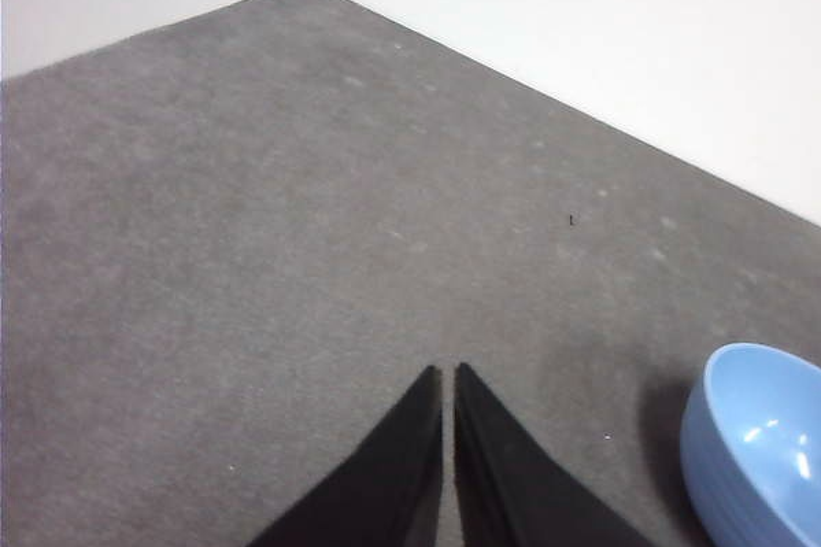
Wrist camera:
In the gripper frame, the vertical correction needed to align with the bowl at x=781, y=453 is 153mm down.
To grasp the bowl at x=781, y=453, the jaws have to slide right.
Looking down the gripper's axis, the fingertips are behind the bowl at x=781, y=453 by 163mm.
